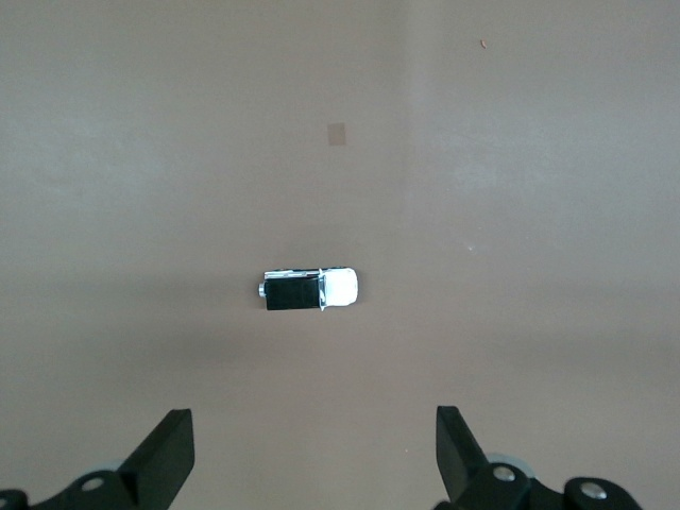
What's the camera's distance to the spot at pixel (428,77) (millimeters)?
approx. 553 mm
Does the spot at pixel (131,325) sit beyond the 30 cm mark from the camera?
yes
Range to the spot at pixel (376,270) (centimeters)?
approx. 58.6 cm
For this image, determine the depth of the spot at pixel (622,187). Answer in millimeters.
approx. 576 mm
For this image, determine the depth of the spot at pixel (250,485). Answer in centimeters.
approx. 62.4 cm
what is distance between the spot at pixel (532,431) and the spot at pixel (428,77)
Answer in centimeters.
approx. 54.1 cm
